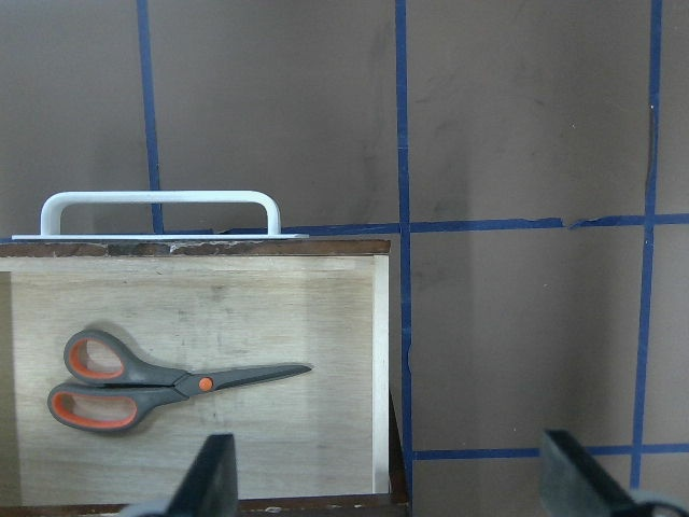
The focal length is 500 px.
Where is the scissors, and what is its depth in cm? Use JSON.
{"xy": [123, 390], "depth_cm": 38.1}
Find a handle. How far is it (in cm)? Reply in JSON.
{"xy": [113, 365], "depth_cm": 38.7}
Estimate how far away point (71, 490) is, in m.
0.396
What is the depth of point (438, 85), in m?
0.475
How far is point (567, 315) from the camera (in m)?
0.502
